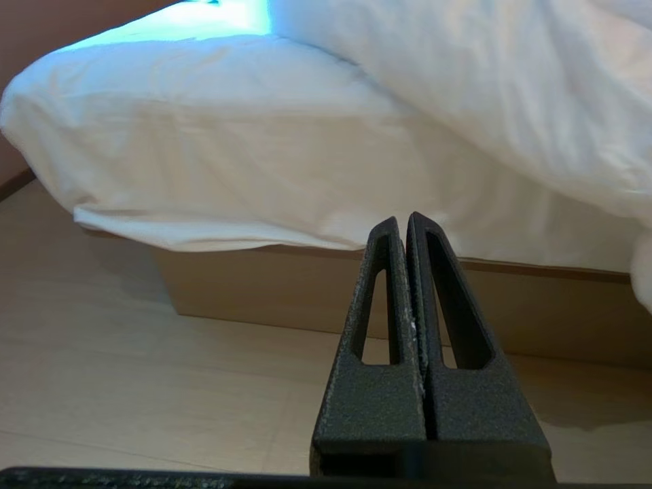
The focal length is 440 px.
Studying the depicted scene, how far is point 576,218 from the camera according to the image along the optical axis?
578 millimetres

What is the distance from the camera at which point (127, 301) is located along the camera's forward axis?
3.660 ft

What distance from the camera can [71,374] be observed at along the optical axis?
976 millimetres

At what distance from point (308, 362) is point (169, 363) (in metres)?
0.299

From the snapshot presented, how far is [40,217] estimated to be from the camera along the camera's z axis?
1421 mm

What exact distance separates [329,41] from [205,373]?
2.258 feet

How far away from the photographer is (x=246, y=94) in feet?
2.115

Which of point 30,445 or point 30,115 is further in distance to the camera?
point 30,445

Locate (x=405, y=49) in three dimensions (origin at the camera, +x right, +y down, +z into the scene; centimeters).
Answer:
(9.9, -24.0, 53.1)

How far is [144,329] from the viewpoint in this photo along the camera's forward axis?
1.044 m

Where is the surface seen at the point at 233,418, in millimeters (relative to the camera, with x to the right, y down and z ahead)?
(-174, 334, 848)

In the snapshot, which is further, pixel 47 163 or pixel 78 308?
pixel 78 308

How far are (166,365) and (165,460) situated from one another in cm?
21.8

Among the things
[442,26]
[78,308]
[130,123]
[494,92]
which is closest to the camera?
[494,92]

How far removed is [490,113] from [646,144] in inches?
6.18

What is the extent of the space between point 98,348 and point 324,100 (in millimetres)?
781

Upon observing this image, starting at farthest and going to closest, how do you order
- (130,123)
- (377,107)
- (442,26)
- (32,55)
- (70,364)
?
(32,55) → (70,364) → (130,123) → (377,107) → (442,26)

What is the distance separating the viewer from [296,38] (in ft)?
2.380

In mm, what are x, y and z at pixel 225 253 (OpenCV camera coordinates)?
(-195, 18, 884)

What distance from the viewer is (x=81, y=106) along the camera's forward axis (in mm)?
724

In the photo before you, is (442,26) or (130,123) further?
(130,123)

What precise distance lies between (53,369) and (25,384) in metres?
0.056

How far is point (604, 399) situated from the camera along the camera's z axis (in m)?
0.779
